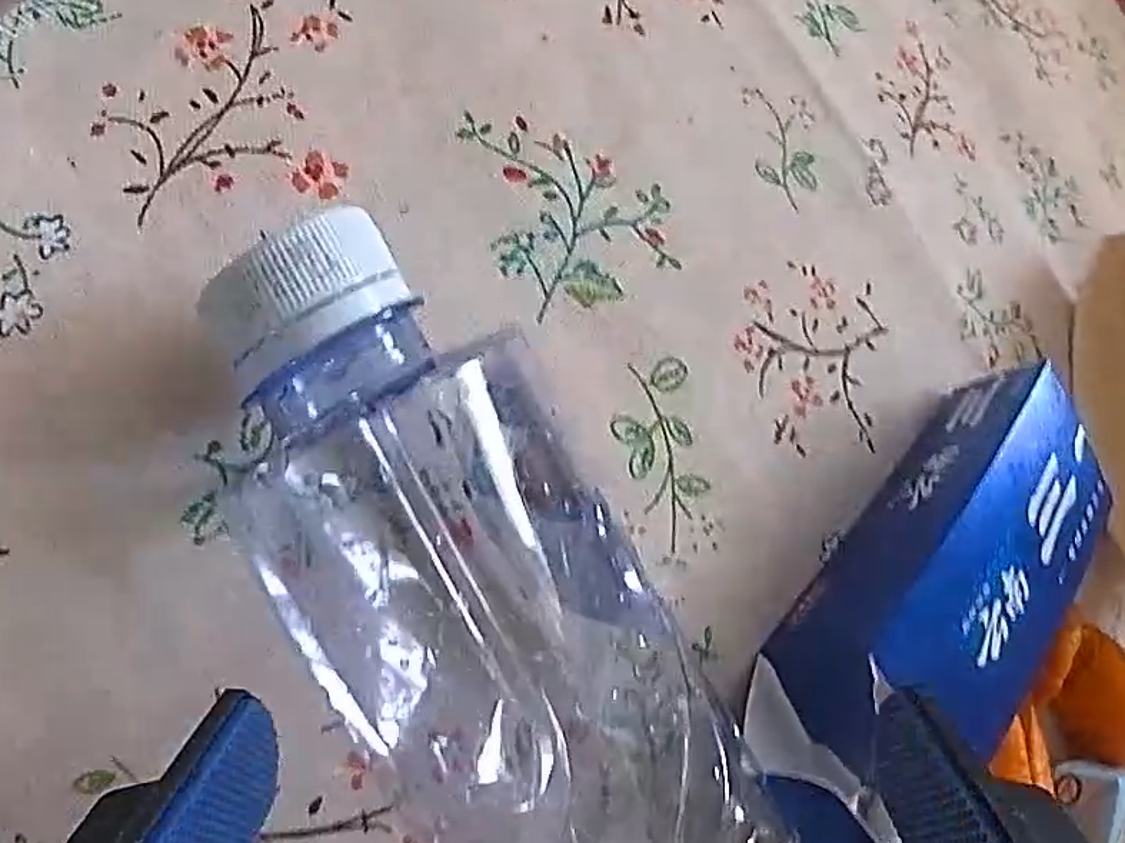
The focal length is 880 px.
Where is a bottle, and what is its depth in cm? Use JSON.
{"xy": [495, 656], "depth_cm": 12.9}
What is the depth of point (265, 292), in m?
0.12
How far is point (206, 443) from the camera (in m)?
0.15
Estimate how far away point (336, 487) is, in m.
0.12
